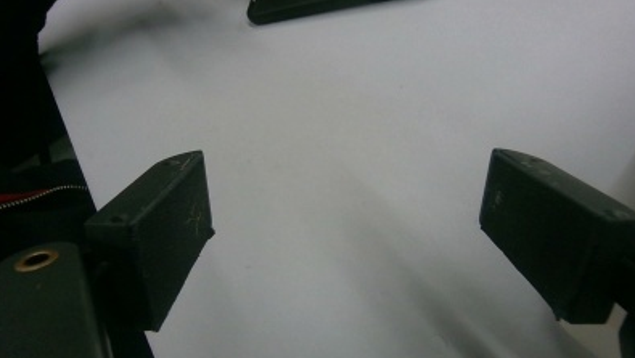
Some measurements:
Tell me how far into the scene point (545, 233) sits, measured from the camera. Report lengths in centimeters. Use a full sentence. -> The distance from the camera to point (545, 233) is 8.1cm.
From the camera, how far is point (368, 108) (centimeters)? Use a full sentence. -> From the lens, point (368, 108) is about 21.4cm away.
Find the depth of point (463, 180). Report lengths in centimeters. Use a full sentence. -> From where the picture was taken, point (463, 180) is about 17.2cm away.
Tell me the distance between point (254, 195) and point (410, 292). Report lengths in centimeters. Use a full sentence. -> The estimated distance from point (410, 292) to point (254, 195) is 9.8cm.
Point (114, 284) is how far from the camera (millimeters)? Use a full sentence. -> Looking through the camera, point (114, 284) is about 71mm away.
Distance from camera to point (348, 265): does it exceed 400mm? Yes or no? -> no
